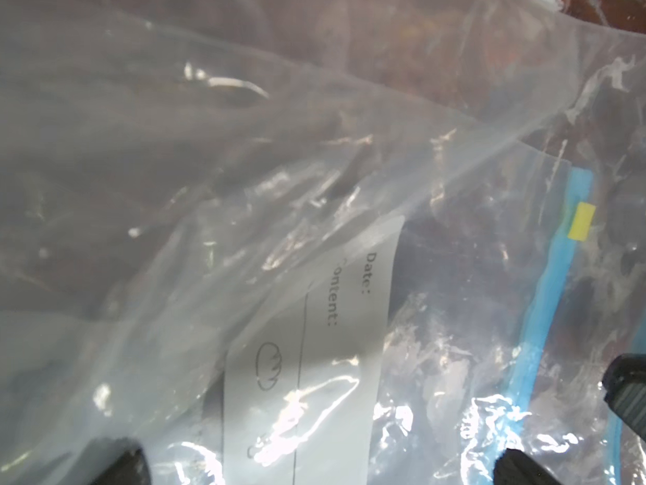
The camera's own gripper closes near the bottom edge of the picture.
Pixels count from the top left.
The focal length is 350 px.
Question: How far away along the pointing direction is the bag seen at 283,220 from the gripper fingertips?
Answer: 3.0 centimeters

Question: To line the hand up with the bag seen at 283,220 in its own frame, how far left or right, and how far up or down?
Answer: 1.1 centimeters to the left and 5.6 centimeters up

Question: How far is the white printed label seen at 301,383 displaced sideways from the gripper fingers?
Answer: 0.7 centimeters to the left

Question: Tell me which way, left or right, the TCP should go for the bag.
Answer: left

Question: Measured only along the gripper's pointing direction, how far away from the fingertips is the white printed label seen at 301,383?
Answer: 2.2 centimeters

